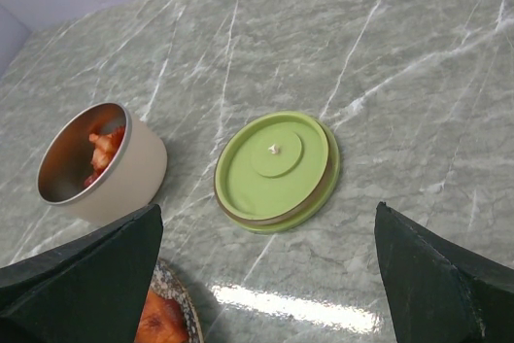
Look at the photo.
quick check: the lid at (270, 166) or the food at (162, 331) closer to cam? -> The food
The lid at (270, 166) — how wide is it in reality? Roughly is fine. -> Approximately 11 cm
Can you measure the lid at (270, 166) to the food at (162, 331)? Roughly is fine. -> Approximately 15 cm
